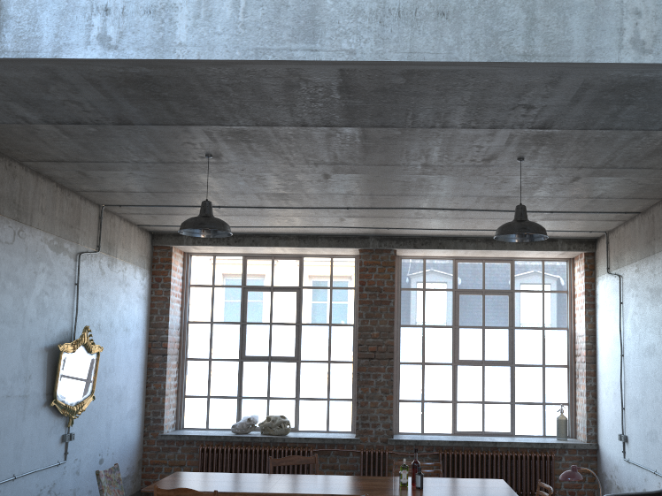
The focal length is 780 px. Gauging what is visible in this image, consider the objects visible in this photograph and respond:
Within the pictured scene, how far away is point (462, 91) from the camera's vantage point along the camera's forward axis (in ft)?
13.8

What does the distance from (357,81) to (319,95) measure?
320 mm

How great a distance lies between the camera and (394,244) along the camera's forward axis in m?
12.0

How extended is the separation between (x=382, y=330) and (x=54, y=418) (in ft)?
16.3

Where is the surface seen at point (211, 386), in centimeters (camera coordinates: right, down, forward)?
(-192, 225, 1278)

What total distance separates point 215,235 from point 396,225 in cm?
393

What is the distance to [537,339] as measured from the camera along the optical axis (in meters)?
12.5

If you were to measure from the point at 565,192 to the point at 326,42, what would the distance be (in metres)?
5.50

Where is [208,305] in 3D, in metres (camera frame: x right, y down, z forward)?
(-2.01, 0.95, 12.98)

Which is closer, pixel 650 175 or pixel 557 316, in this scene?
pixel 650 175

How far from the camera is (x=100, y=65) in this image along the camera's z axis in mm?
4018

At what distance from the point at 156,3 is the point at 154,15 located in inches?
2.4

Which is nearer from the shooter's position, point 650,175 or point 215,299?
point 650,175

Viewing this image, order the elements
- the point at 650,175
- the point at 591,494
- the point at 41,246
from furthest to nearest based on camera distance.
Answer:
the point at 591,494, the point at 41,246, the point at 650,175

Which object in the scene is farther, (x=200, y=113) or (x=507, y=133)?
(x=507, y=133)

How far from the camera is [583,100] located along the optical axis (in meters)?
4.26

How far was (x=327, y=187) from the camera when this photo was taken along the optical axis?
8.79 m

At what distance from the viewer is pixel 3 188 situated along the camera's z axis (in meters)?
7.70

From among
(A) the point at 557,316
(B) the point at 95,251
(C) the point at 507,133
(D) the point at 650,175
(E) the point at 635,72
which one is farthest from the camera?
(A) the point at 557,316

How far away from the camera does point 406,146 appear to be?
276 inches

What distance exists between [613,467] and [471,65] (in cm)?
839

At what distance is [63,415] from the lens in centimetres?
896

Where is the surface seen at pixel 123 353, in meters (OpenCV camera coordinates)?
(-2.89, 1.47, 11.07)
